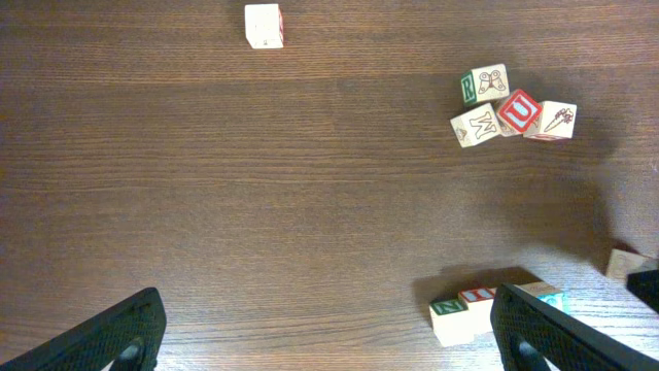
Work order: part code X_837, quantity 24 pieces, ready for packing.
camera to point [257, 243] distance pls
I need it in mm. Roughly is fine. 340
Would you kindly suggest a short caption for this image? Toy blocks below a robot gripper
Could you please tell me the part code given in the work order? X_837
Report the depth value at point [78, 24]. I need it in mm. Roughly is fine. 333
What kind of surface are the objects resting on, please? They are resting on a brown surface with a wood-grain look.
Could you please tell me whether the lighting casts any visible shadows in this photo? Yes, soft dark shadows are visible, mainly on the right side of the photo.
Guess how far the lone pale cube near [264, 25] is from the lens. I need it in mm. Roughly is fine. 302
